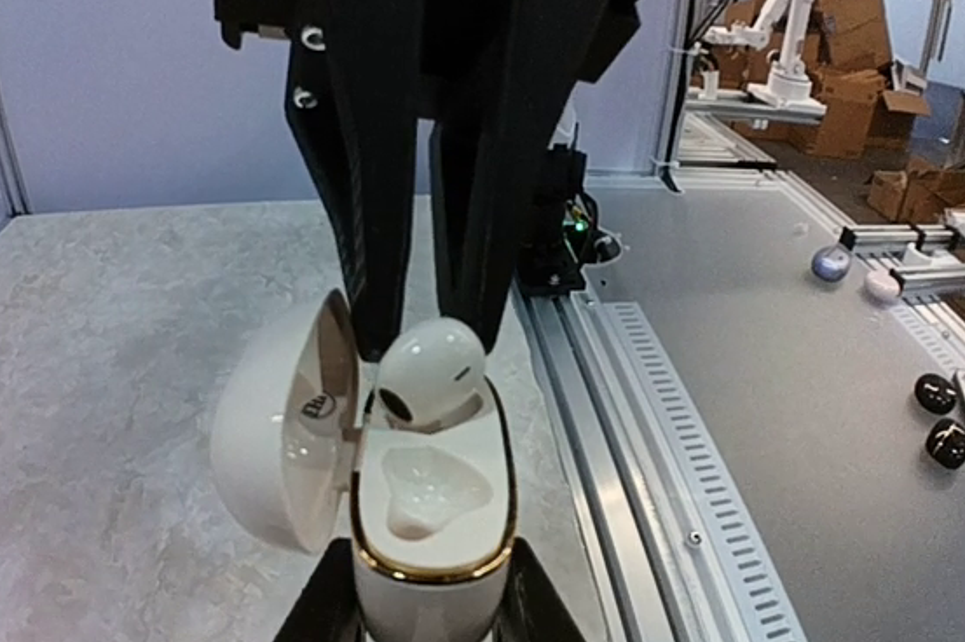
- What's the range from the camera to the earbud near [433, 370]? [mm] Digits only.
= 88
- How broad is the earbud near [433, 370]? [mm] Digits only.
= 16
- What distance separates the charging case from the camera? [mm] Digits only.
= 76
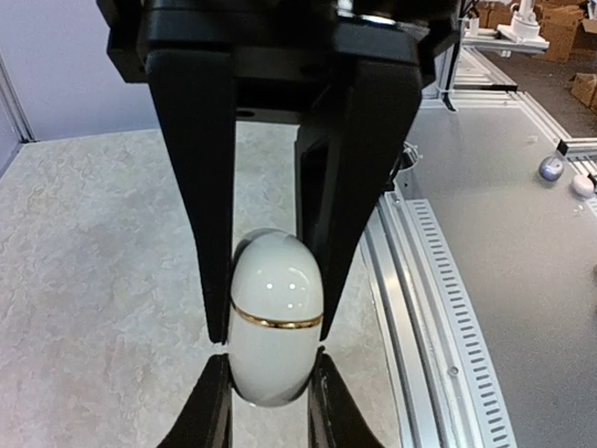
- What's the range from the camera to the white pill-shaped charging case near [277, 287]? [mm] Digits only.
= 83
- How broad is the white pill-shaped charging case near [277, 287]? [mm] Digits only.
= 22
